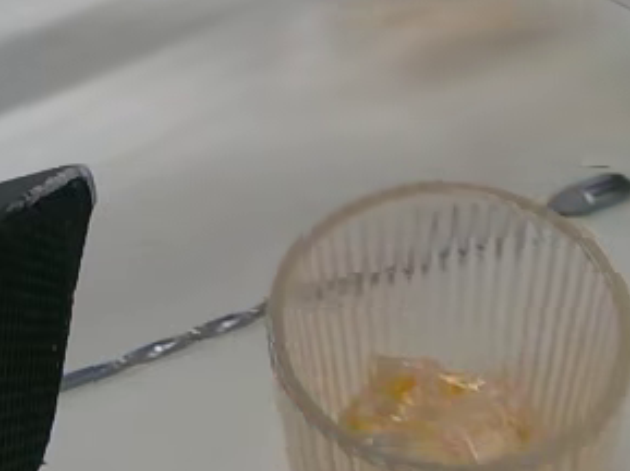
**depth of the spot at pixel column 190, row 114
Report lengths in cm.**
about 35.8 cm

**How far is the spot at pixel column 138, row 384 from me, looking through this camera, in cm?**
about 26.9 cm

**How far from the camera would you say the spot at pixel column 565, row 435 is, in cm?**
about 14.9 cm

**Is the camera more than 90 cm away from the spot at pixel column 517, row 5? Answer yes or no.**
no

